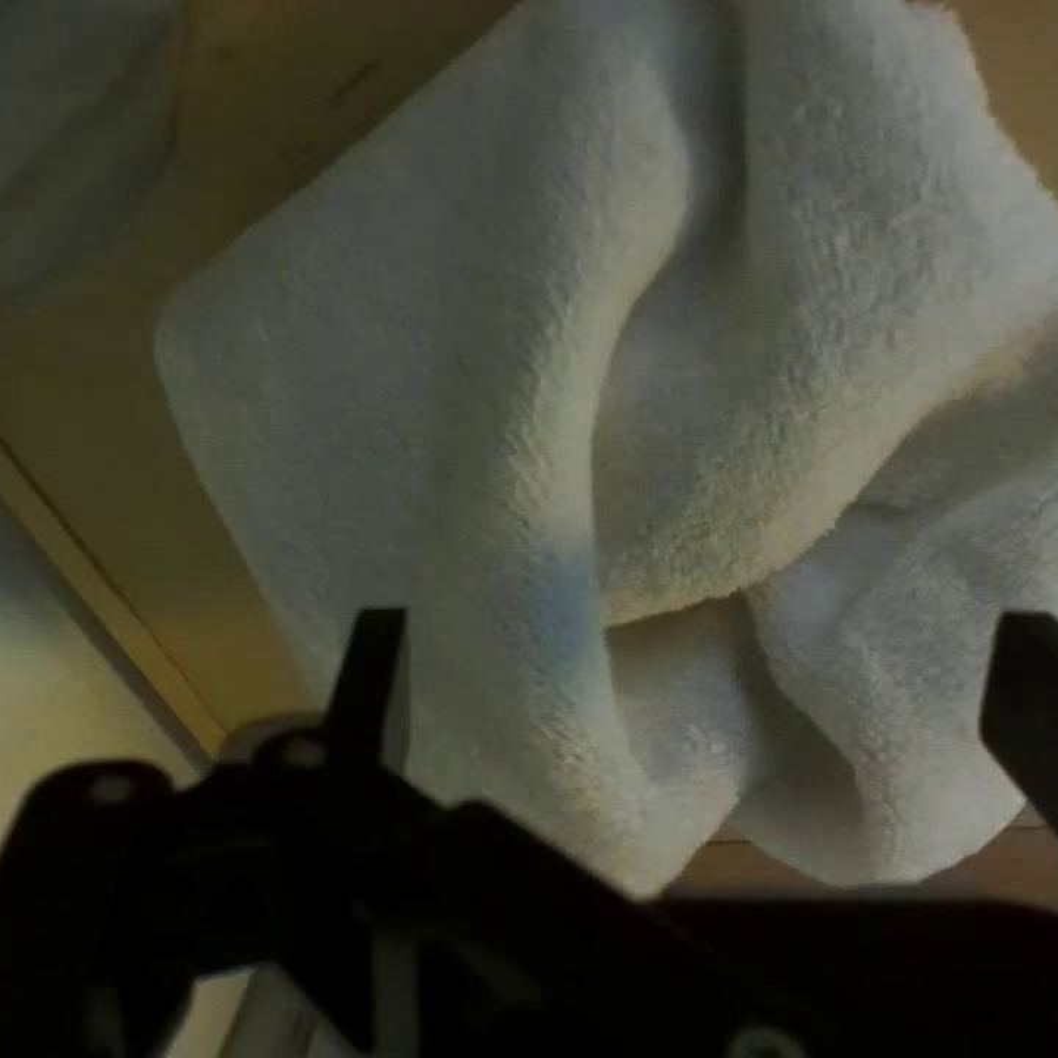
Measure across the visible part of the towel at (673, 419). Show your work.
Real size ≈ 18.5 cm
Opposite edges: (446, 69), (959, 857)
Size in pixels = √((959 − 446)² + (857 − 69)²) = 940 px
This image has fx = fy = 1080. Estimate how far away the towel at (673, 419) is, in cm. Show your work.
Distance = focal length × real size / size in pixels = 1080 × 18.5 / 940 = 21.3 cm
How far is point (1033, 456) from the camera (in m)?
0.20
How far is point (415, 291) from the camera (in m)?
0.22
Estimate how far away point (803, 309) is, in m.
0.19
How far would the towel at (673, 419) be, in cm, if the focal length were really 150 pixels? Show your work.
Distance = focal length × real size / size in pixels = 150 × 18.5 / 940 = 3.0 cm
